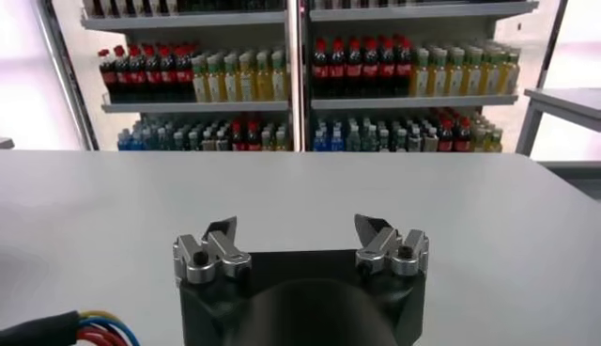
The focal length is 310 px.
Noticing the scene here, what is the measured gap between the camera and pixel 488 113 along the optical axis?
5.608 feet

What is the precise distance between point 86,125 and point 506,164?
162.3 cm

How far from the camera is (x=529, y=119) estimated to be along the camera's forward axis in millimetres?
1183

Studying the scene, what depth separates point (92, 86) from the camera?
6.944ft

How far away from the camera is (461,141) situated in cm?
140.1

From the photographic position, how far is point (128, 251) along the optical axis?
371 mm

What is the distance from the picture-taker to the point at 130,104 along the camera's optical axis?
1412mm

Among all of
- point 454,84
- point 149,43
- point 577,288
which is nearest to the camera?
point 577,288

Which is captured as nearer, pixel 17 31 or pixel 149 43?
pixel 149 43

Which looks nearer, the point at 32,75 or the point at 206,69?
the point at 206,69

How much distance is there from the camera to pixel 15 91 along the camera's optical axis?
6.962ft

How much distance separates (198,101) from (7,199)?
1.004 m

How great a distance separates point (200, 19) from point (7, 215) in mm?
1092

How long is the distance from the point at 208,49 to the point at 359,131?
89.8 centimetres

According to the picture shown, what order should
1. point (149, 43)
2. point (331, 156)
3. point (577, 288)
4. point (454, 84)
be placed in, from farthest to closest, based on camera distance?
point (149, 43) > point (454, 84) > point (331, 156) > point (577, 288)

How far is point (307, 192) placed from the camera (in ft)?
1.596

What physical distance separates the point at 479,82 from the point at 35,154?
4.988ft

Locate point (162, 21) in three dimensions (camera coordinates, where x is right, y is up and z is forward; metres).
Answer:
(-0.590, 0.649, 1.293)

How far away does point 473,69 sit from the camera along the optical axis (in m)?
1.291

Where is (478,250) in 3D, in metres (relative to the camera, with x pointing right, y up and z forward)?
(0.201, -0.085, 0.356)

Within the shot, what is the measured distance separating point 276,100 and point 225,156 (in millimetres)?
825

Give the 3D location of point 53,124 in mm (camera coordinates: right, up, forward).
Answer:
(-1796, 374, 2217)

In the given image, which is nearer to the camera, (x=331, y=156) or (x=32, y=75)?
(x=331, y=156)
